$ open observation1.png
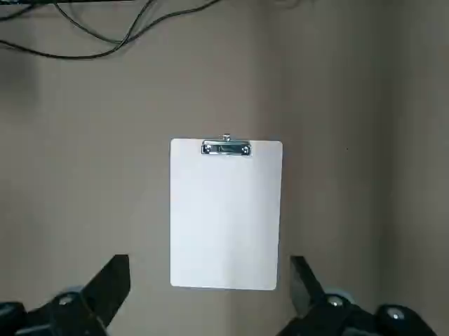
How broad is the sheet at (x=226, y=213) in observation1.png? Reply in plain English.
Just about 22.4 cm.
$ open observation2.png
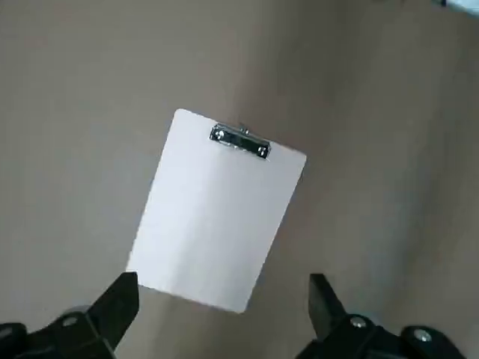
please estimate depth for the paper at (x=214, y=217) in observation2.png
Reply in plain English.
48.8 cm.
